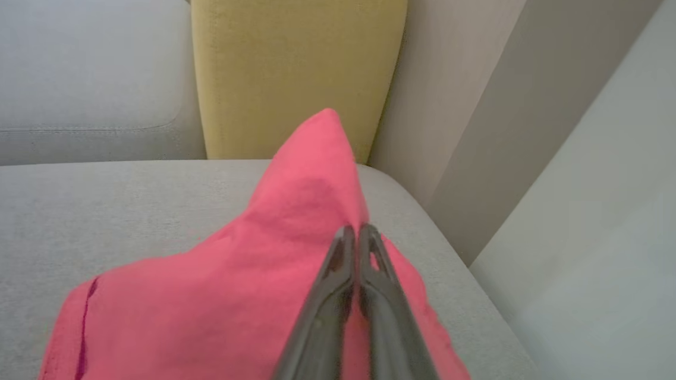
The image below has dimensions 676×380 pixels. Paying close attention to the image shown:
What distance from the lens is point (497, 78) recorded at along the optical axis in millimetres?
368

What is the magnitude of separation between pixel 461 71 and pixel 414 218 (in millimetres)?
205

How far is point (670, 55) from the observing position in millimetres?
377

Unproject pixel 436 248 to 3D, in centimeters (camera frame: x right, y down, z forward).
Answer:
(12.0, 7.1, 34.6)

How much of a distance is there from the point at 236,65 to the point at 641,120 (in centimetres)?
60.1

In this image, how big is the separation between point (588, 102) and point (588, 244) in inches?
9.65

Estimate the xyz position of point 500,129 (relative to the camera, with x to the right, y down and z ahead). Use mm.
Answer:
(245, -90, 433)

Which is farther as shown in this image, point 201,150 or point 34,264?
point 201,150

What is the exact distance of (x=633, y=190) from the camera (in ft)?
1.393

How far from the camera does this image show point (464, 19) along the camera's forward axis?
380 mm

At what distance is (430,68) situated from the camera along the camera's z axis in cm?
43.5

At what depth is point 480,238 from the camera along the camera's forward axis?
63.0 cm

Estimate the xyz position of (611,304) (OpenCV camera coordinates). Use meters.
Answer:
(0.458, 0.191, 0.441)

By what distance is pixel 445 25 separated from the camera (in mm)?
407

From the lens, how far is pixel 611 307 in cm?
43.7

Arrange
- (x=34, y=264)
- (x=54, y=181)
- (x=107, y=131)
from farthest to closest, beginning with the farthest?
1. (x=107, y=131)
2. (x=54, y=181)
3. (x=34, y=264)

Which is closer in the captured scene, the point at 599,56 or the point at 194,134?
the point at 599,56

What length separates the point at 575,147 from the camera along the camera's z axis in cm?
49.8

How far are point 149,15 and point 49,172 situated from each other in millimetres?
833

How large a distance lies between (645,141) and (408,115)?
0.362 m

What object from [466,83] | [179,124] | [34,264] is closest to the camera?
[34,264]

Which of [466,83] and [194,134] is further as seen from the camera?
[194,134]

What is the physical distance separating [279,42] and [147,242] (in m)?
0.301
